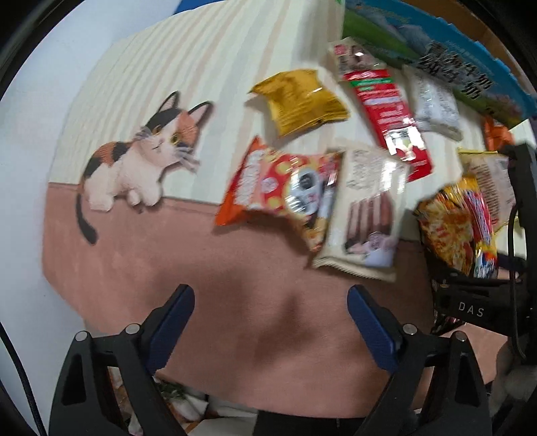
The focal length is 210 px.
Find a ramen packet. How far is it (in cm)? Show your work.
Pixel: (278, 183)
Edge pixels: (233, 176), (332, 204)
Span in pixels = sqrt((332 - 233)^2 + (204 - 176)^2) = 103 px
Real span: about 8.3 cm
Distance = focal length * real span / span in pixels = 210 * 8.3 / 103 = 16.9 cm
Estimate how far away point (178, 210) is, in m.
0.190
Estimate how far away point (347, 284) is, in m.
0.167
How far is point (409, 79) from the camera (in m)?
0.158
